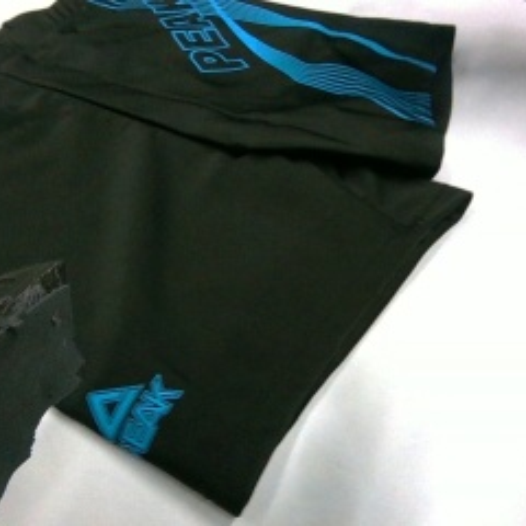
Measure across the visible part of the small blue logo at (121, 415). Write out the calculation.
Actual size ≈ 2.1 cm
Endpoints: (107, 439), (140, 385)
Size in the image = √((140 - 107)² + (439 - 385)²) = 63 px
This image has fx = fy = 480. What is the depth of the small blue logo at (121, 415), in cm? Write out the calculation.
Depth = focal length × actual size / size in the image = 480 × 2.1 / 63 = 16.0 cm
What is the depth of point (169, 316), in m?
0.196
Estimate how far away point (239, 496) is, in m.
0.152
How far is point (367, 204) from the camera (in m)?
0.252
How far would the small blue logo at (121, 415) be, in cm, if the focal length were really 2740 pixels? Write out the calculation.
Depth = focal length × actual size / size in the image = 2740 × 2.1 / 63 = 91.3 cm
